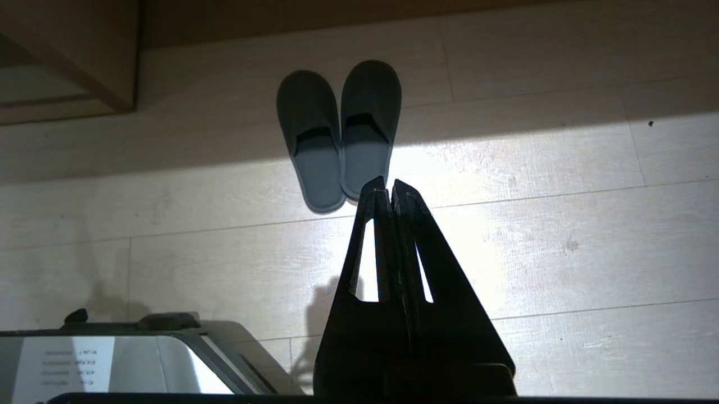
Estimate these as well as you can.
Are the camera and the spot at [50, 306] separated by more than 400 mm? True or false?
True.
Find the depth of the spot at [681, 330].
Around 578 mm.
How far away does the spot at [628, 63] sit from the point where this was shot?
About 677 mm from the camera.
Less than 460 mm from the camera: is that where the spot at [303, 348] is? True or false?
False.
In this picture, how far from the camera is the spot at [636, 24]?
Its depth is about 692 mm.
